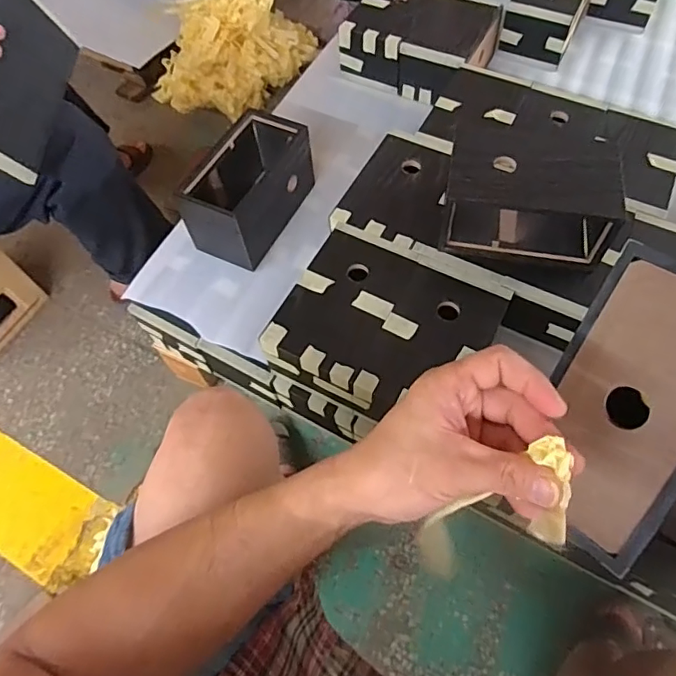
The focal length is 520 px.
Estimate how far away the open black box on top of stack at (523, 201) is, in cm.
70.6
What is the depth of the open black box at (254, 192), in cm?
86.7
